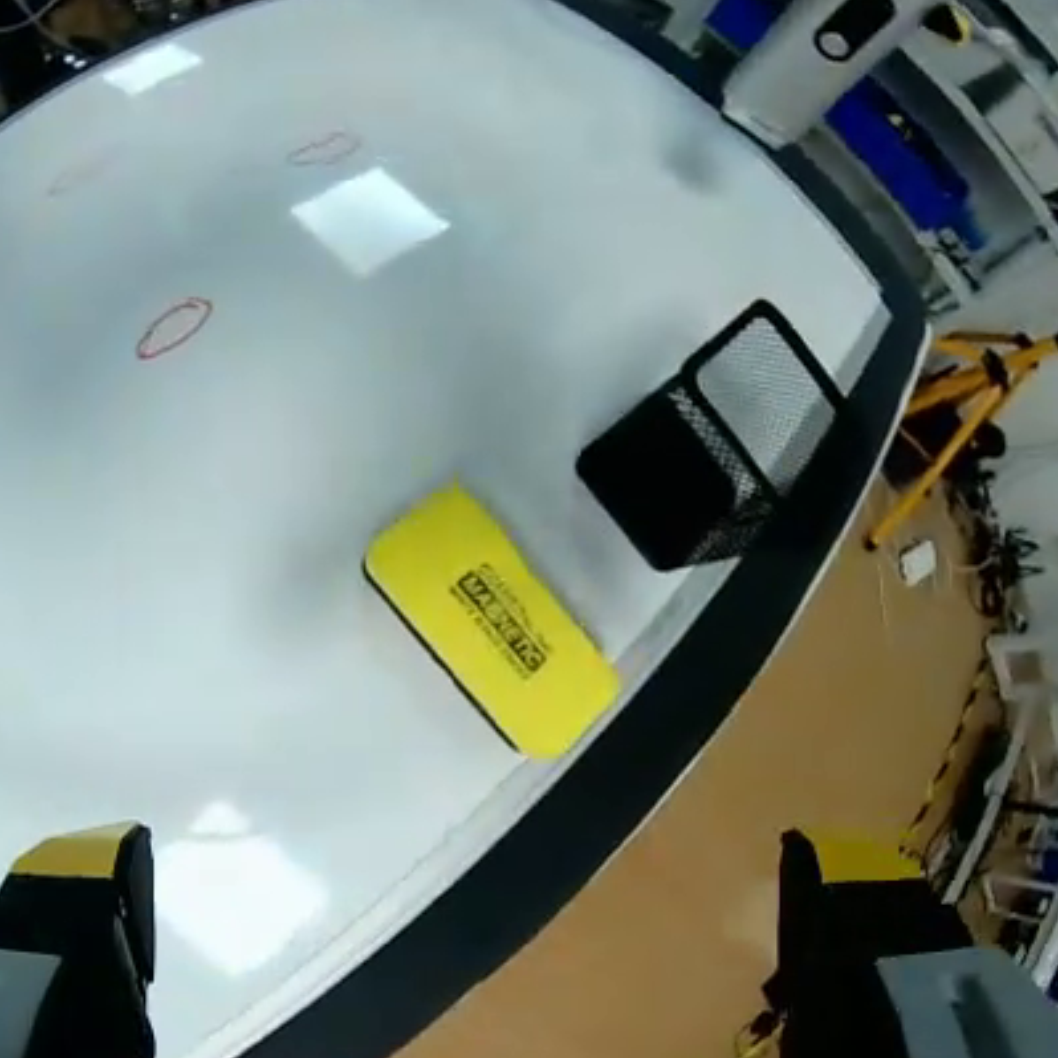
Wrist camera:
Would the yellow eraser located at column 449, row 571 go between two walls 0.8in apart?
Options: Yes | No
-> No
